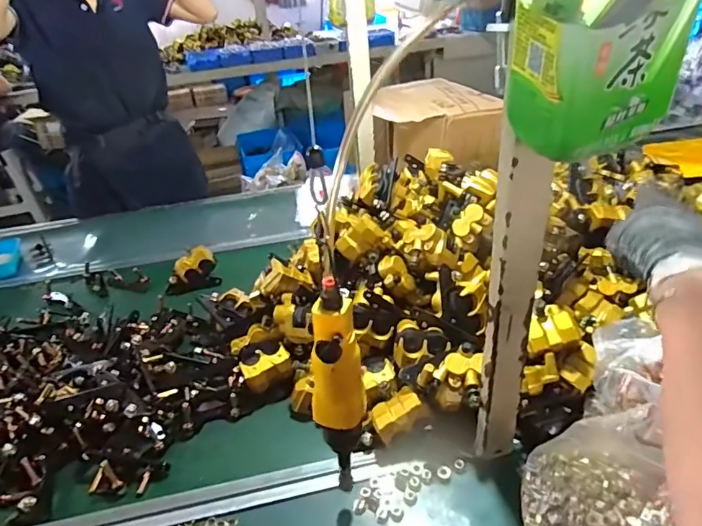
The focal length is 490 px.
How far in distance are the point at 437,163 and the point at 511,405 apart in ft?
1.47

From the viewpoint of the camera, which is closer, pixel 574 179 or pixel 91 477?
pixel 91 477

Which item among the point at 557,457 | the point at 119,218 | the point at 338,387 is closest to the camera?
the point at 338,387

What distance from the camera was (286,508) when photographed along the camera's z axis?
0.58 metres

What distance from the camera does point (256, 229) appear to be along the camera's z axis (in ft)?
4.84

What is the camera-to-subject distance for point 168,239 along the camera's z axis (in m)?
1.34

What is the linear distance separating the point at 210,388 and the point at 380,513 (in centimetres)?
31.1

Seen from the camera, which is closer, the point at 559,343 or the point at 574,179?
the point at 559,343

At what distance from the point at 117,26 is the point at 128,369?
94.6 cm

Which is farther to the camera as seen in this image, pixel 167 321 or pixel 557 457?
pixel 167 321

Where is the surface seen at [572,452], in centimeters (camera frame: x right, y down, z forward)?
(23.4, 20.0, 51.3)

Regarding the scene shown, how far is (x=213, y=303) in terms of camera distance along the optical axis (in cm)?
87.0

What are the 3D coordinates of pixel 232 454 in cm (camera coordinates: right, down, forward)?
(-16.5, 26.9, 67.9)

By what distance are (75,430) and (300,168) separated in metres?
1.39

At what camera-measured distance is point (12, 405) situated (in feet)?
2.29

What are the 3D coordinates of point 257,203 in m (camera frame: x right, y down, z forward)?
(-0.283, -0.179, 1.463)

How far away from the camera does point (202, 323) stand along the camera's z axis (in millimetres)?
877

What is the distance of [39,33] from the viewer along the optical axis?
1.22m

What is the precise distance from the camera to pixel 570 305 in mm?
762

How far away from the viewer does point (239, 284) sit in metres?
1.05

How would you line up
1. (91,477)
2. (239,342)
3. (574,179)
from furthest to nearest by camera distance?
1. (574,179)
2. (239,342)
3. (91,477)

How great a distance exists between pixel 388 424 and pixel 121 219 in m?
1.00

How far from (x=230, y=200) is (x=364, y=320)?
32.71 inches
